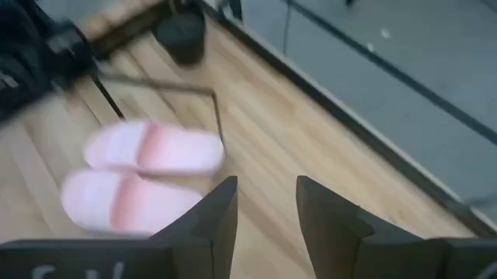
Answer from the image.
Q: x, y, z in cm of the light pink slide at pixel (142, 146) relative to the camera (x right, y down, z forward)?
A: (-17.6, 0.9, 42.8)
